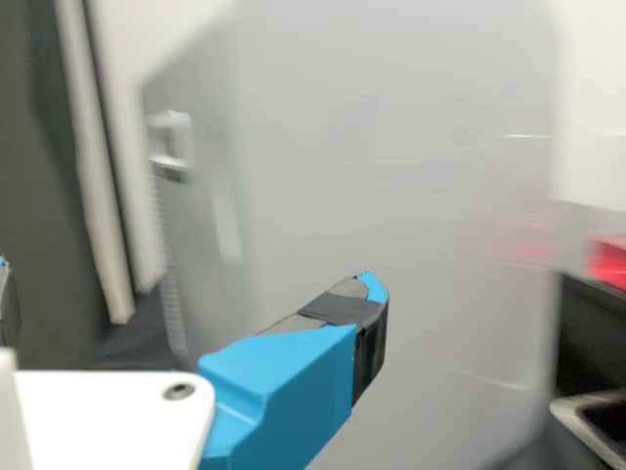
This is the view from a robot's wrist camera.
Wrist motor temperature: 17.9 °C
Question: I need to know which of pixel (35, 309) and pixel (434, 139) is farther from the camera.
Answer: pixel (35, 309)

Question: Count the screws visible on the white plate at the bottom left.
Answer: Just one.

Question: Is the spot at pixel (391, 195) at less than 100 millimeters from the camera?
Answer: No

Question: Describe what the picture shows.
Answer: A blue and black gripper finger and a white plate are in front of a large, blurry, pale grey panel, with dark objects at the sides and something red on the right.

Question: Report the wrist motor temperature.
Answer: The wrist motor temperature is 17.9 °C.

Question: Okay, pixel (70, 168) versus pixel (362, 243): which one's closer to the camera?
Answer: pixel (362, 243)

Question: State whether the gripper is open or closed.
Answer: The gripper is open, with its fingers spread wide apart.

